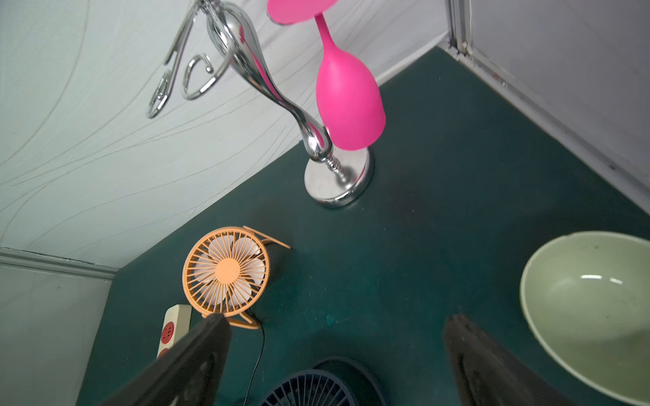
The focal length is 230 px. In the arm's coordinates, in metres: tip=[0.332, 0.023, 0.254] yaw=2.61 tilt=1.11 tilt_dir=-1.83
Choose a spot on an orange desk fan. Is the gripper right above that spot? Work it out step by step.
Orange desk fan: pixel (226, 267)
Spot straight below the gripper: (427, 348)
Offset right in the picture ≈ -0.265 m
Offset up in the picture ≈ 0.100 m
Picture right, in the arm's axes = (cos(yaw), sin(yaw)) = (cos(2.61), sin(2.61)) = (-0.862, 0.507)
Picture up, in the arm's axes = (-sin(yaw), cos(yaw)) = (-0.507, -0.862)
Move = offset right * picture right + offset up * picture up = -0.265 * (-0.862, 0.507) + 0.100 * (-0.507, -0.862) = (0.178, -0.221) m
Goal = tip + move = (0.332, 0.023) + (0.178, -0.221) = (0.510, -0.198) m
Distance to move = sqrt(0.178^2 + (-0.221)^2) = 0.284 m
Lined up (within 0.02 m)? 0.284 >= 0.02, so no
